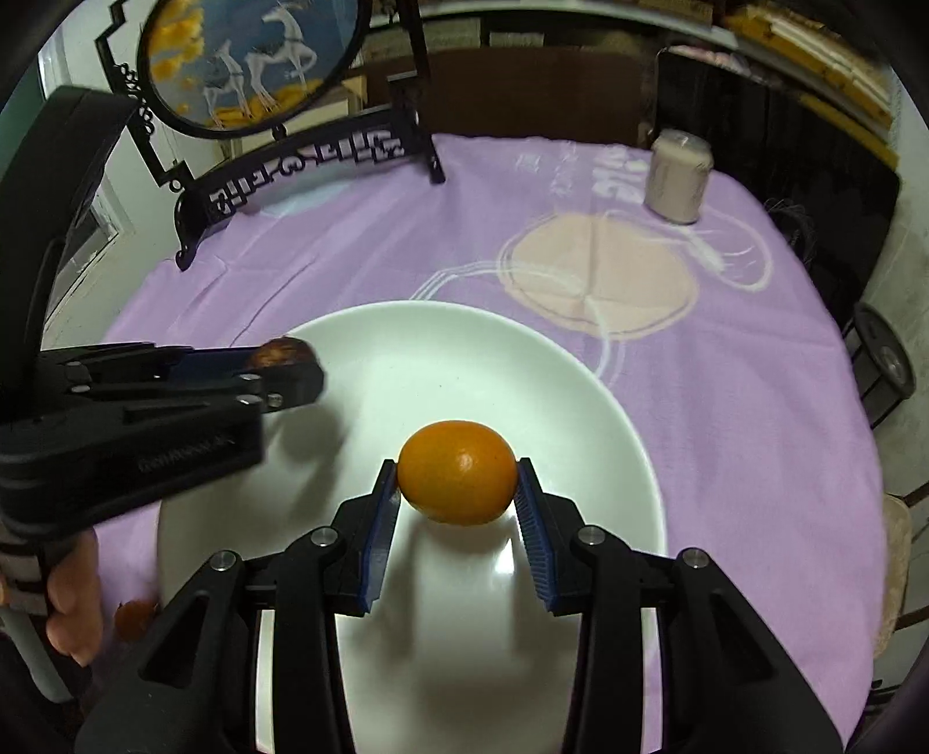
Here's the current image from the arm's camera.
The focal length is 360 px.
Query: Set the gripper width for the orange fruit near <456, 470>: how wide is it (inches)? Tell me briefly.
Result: Close to 1.5 inches.
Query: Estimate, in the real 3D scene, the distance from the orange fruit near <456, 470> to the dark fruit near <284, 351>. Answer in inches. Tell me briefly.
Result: Roughly 4.0 inches in a straight line.
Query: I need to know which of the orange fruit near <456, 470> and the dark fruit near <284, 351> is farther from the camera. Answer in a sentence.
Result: The dark fruit is farther.
